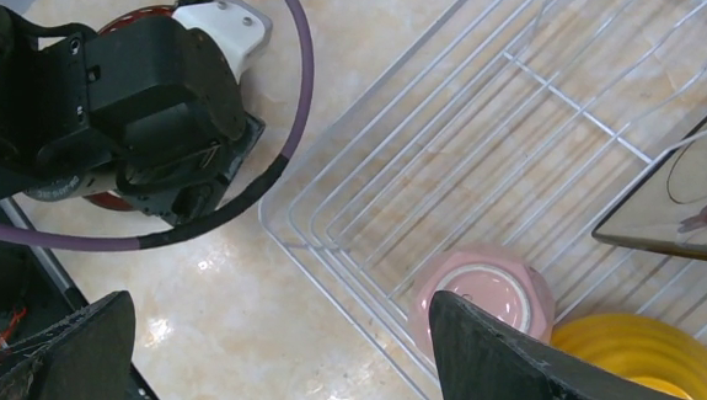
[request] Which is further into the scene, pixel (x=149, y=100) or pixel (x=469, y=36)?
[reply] pixel (x=469, y=36)
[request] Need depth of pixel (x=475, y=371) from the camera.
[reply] about 11.4 centimeters
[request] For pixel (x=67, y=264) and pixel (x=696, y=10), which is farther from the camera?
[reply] pixel (x=67, y=264)
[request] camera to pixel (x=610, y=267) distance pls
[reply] about 39.0 centimeters
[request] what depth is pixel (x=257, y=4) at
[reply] about 50.8 centimeters
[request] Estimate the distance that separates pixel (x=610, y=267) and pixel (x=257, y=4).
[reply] about 37.7 centimeters
